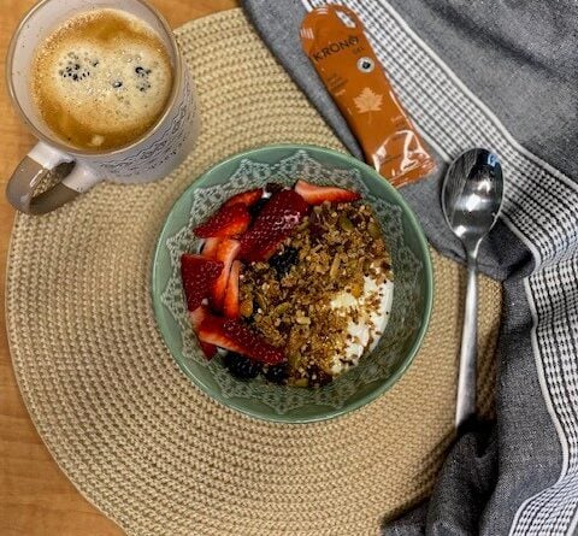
<question>how far is the sliced strawberry at (239, 340) from the fruit and granola bowl at (293, 283) in real life
Answer in a sentence.</question>
<answer>The Euclidean distance from the fruit and granola bowl at (293, 283) to the sliced strawberry at (239, 340) measures 4.5 cm.</answer>
<question>how far is the blueberry at (241, 366) from the green ceramic bowl at (402, 301) in real life
Answer in a sentence.</question>
<answer>The Euclidean distance from the green ceramic bowl at (402, 301) to the blueberry at (241, 366) measures 9.8 cm.</answer>
<question>how far is the metal spoon at (471, 228) from the orange packaging at (364, 94) in real life
Answer in a sentence.</question>
<answer>The Euclidean distance from the orange packaging at (364, 94) to the metal spoon at (471, 228) measures 9.8 cm.</answer>
<question>how far is pixel (501, 228) from pixel (212, 192) in real life
Answer in a sentence.</question>
<answer>The Euclidean distance from pixel (212, 192) to pixel (501, 228) measures 16.7 cm.</answer>
<question>how far is pixel (228, 277) from pixel (397, 81) in real life
Answer in a sentence.</question>
<answer>The Euclidean distance from pixel (397, 81) to pixel (228, 277) measures 15.1 cm.</answer>
<question>What's the distance from my viewpoint to the orange packaging at (364, 94)? Answer in a sentence.</question>
<answer>The depth at the orange packaging at (364, 94) is 67.7 cm.</answer>
